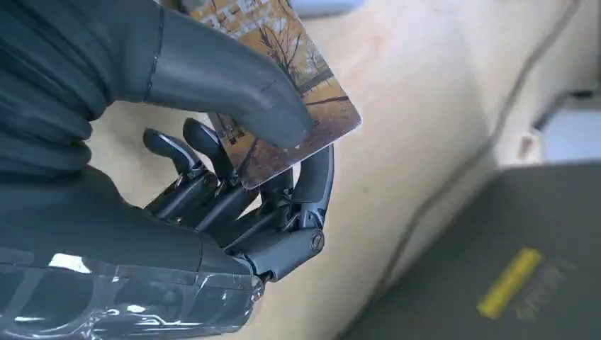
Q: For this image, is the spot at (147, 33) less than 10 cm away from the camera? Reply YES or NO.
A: YES
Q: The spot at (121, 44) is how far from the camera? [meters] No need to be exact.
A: 0.08 m
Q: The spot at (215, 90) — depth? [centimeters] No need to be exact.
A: 8 cm
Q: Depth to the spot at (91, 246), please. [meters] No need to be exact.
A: 0.08 m
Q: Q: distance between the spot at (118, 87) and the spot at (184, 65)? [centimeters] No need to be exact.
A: 2 cm
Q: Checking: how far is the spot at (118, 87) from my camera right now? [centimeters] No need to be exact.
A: 8 cm
